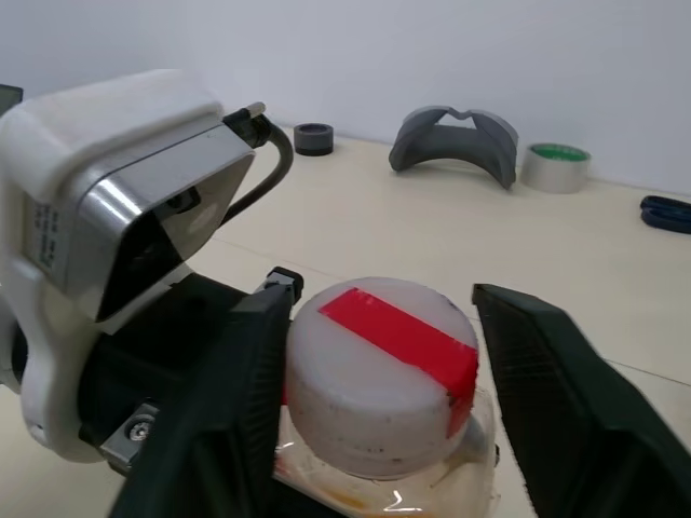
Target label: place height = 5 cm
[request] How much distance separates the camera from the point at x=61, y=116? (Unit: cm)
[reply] 7.8cm
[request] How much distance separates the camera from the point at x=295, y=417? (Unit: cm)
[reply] 8.7cm
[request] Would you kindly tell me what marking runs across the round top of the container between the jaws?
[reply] A strip of red tape runs across it.
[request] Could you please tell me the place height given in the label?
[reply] 5 cm
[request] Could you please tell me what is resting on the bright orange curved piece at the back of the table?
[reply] The curved piece at the back is actually grey, not orange, and nothing appears to be resting on it.
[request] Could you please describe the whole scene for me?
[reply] Two dark gripper jaws are on either side of a clear container with a white, red-striped top, and a white and silver device is on the left. Behind them, a pale tabletop against a plain wall holds a small dark ring, a curved grey piece, a roll of tape and a dark blue object.
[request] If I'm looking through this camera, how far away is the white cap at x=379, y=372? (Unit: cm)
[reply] 8.0cm
